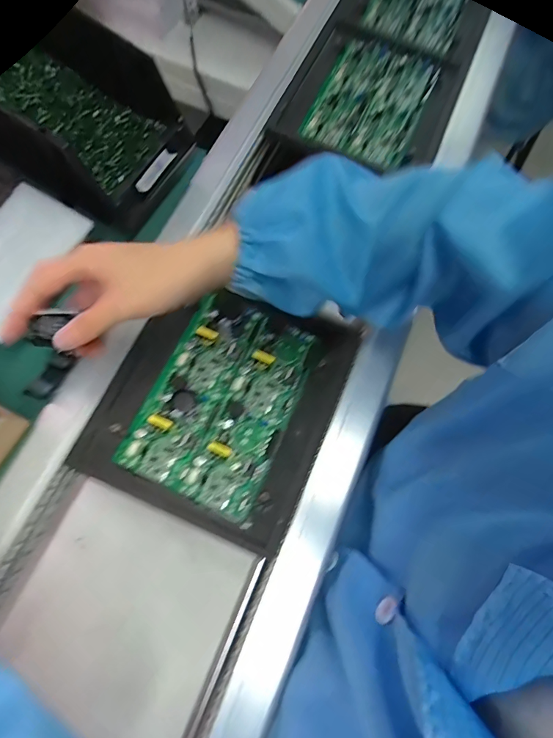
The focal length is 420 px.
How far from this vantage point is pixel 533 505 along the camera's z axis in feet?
0.765

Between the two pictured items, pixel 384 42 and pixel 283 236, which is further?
pixel 384 42

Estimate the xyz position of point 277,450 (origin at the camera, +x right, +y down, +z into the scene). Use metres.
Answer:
(0.001, 0.087, 0.447)

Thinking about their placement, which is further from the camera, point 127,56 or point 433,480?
point 127,56

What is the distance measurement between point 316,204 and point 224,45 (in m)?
0.724

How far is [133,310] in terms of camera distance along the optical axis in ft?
1.014

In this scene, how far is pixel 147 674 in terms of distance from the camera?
1.615 ft

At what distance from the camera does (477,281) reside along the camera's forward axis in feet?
1.069

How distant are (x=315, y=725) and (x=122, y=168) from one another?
575 millimetres

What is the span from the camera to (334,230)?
321 millimetres

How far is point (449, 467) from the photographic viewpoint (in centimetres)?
33.1

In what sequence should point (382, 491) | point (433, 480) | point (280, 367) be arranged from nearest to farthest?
point (433, 480) → point (382, 491) → point (280, 367)

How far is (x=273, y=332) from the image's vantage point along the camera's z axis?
48.6 centimetres

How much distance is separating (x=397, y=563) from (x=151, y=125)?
544mm

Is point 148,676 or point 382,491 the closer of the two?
point 382,491

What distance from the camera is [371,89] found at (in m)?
0.620

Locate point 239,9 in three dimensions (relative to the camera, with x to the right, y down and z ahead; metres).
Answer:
(-0.066, -0.643, 0.747)

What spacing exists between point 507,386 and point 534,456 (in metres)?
0.046

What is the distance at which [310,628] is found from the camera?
1.303 ft

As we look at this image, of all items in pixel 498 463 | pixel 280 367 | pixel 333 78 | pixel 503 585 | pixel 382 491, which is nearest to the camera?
pixel 503 585

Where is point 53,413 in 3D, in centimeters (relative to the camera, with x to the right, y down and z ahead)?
(-23.7, 4.7, 44.4)

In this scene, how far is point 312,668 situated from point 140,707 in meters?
0.258

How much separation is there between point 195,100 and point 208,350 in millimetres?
602
